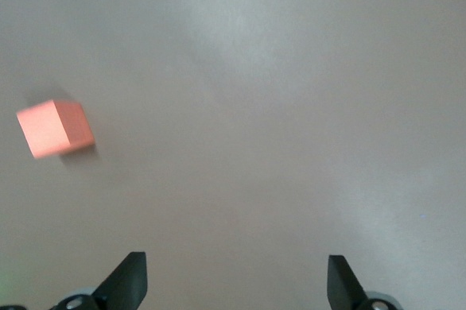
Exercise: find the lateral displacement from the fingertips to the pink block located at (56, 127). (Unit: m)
Left by 0.268 m.
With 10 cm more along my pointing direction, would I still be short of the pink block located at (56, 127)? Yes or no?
Yes.
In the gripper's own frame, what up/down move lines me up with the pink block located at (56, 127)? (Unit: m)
Up by 0.076 m.
